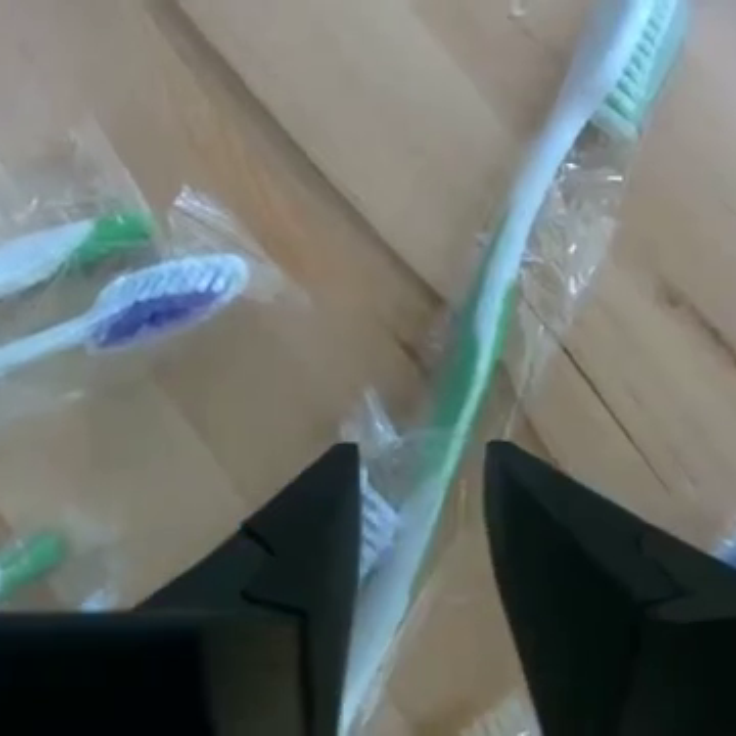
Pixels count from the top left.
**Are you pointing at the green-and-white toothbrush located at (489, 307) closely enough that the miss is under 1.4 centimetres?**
No

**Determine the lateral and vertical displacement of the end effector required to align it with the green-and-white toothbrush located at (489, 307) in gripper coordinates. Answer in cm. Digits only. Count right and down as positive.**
1.1, -2.2

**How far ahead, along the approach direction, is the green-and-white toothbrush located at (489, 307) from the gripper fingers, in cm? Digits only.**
2.4

